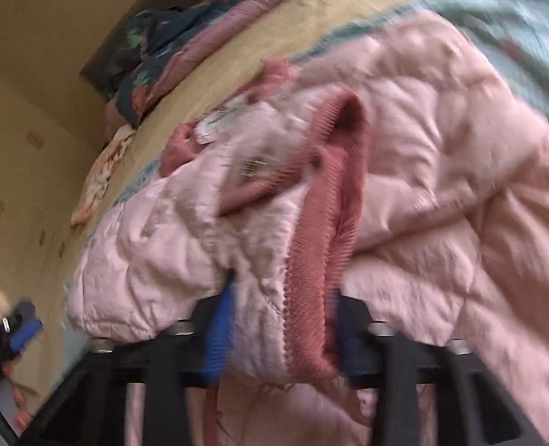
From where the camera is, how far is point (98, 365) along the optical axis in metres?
0.058

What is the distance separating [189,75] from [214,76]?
1.226 ft

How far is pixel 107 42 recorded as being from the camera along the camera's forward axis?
1377 mm

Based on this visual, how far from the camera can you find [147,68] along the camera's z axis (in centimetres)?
97.9

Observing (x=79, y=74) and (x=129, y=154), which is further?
(x=79, y=74)

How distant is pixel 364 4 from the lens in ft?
1.216

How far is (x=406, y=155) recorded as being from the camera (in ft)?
0.427

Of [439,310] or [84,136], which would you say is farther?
[84,136]

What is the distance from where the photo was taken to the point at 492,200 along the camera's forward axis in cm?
10.5

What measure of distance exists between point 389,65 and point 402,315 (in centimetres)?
16.6

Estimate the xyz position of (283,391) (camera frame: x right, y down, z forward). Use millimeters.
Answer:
(4, 90, 124)

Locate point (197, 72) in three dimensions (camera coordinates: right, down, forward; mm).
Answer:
(-289, -551, 861)

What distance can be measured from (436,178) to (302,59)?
1.035 feet

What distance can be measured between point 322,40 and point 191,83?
628 mm

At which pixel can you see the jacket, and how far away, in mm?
(481, 230), 104 mm

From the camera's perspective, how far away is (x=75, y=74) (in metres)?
1.580

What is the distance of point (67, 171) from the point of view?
1.929 metres

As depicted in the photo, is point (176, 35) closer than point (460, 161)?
No
